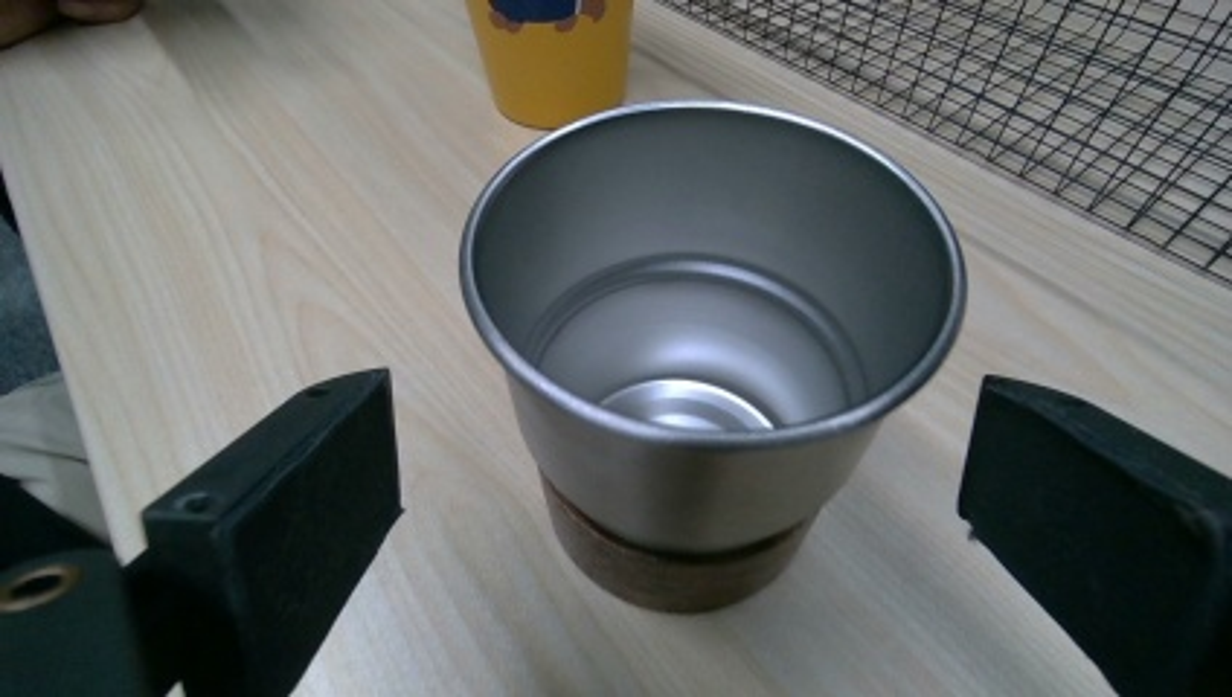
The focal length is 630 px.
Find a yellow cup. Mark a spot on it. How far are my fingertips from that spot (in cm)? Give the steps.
Where the fingertips would meet: at (665, 397), depth ~ 11.2 cm
Yellow cup: at (553, 42), depth ~ 23.4 cm
Forward = object depth - fingertip depth = 23.4 - 11.2 = 12.2 cm
Right of the fingertips ~ -3.2 cm
Down from the fingertips ~ -12.3 cm
Total distance = sqrt(forward**2 + right**2 + down**2) = sqrt(12.2**2 + (-3.2)**2 + (-12.3)**2) = 17.6 cm
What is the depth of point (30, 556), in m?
0.22
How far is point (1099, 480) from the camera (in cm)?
6.9
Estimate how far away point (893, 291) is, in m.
0.11
